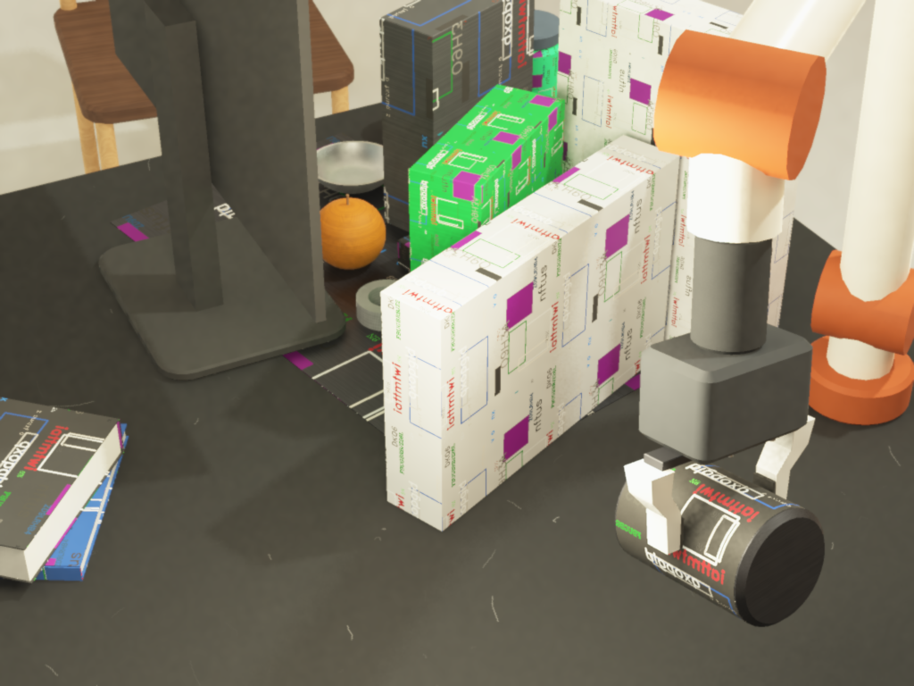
Is the can at x=732, y=543 nearer the camera than the monitor at x=257, y=164, or is it the reverse? Answer: the can
Quick check: how far is the can at x=732, y=543 from the box at x=524, y=328? Answer: 0.32m
quick q: the bowl at x=351, y=166 under 2.9m from the cam? True or false? Answer: true
